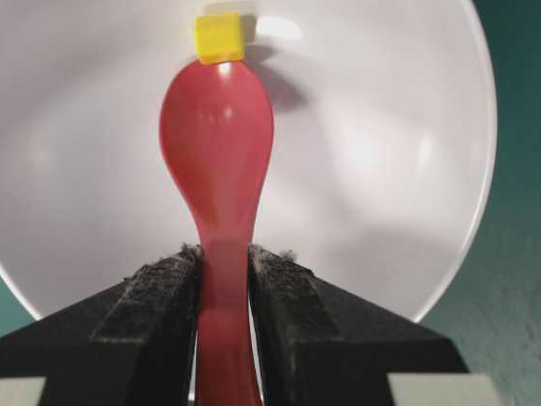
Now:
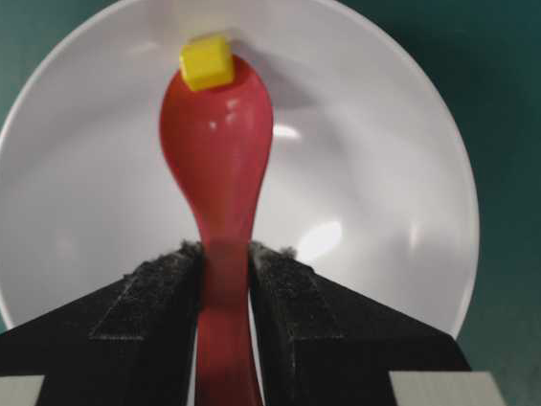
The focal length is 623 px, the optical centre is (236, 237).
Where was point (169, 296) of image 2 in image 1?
on the gripper
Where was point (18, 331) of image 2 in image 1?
on the gripper
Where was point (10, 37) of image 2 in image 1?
out of view
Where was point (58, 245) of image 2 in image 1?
[37, 160]
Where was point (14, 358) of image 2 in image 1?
on the gripper
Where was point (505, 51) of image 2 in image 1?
out of view
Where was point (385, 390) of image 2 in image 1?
on the gripper
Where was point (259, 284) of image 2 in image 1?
on the gripper
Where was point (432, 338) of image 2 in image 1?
on the gripper
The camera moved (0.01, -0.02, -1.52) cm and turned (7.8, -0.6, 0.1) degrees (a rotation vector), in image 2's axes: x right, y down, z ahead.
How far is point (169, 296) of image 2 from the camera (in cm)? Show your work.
Same point in image 1: it moves with the camera, so can't triangulate
Depth ≈ 10.8 cm
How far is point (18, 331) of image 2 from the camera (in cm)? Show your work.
Same point in image 1: it moves with the camera, so can't triangulate
Depth ≈ 8.8 cm
